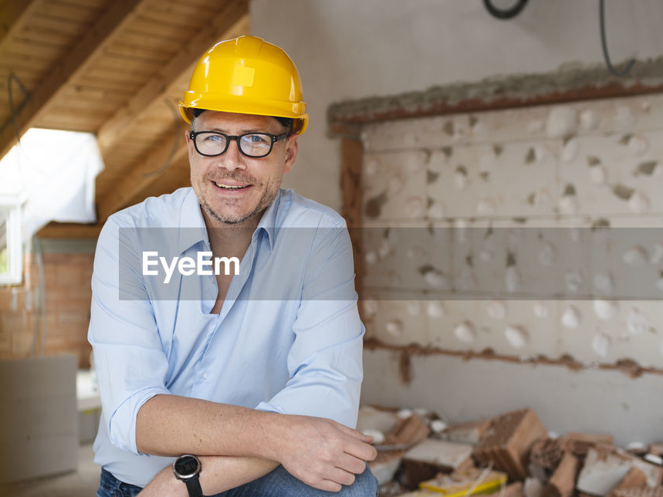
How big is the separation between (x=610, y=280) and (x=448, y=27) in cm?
155

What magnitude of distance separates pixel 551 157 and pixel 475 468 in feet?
5.24

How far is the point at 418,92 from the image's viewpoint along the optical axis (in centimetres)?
454

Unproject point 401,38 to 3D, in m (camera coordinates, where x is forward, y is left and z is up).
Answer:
(4.62, -0.38, 1.16)

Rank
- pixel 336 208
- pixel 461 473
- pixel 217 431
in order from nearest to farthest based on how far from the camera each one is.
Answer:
pixel 217 431 → pixel 461 473 → pixel 336 208

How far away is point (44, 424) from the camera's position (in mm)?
4762

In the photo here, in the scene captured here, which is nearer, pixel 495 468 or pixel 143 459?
pixel 143 459

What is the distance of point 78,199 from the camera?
676 centimetres

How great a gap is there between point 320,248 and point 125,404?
503 millimetres

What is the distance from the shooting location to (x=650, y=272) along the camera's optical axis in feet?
13.1

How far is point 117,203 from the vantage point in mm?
7480

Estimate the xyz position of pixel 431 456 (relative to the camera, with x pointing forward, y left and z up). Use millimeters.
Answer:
(3834, -460, -958)

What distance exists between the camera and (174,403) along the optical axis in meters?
1.48

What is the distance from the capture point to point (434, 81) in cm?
449

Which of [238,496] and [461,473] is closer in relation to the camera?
[238,496]

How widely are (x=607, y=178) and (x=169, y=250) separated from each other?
295cm

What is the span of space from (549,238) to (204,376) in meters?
2.94

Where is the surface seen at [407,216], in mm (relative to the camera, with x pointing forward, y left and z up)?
(4720, -424, 180)

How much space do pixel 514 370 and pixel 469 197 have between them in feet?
3.09

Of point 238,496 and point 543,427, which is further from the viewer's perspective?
point 543,427

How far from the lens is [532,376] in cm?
422

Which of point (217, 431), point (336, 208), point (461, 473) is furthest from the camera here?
point (336, 208)

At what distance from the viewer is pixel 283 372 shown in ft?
5.73
